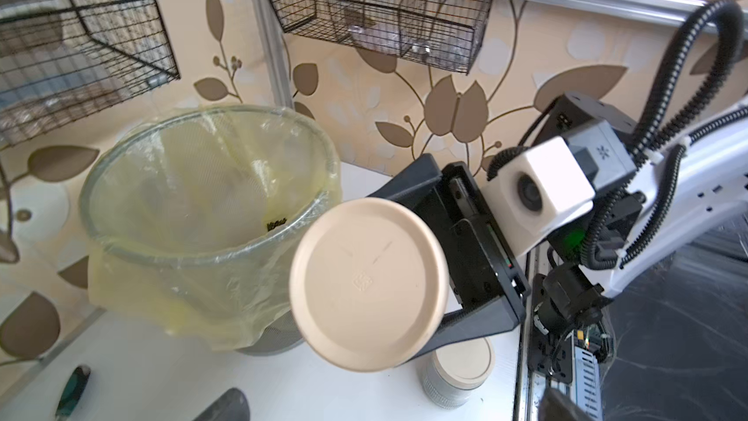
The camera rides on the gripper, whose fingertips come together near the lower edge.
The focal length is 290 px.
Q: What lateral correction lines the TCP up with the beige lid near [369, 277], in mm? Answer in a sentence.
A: My estimate is 12 millimetres left.
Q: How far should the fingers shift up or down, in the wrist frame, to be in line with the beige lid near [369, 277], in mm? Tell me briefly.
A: Roughly 5 millimetres up.
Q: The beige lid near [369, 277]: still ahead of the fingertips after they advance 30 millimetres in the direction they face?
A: Yes
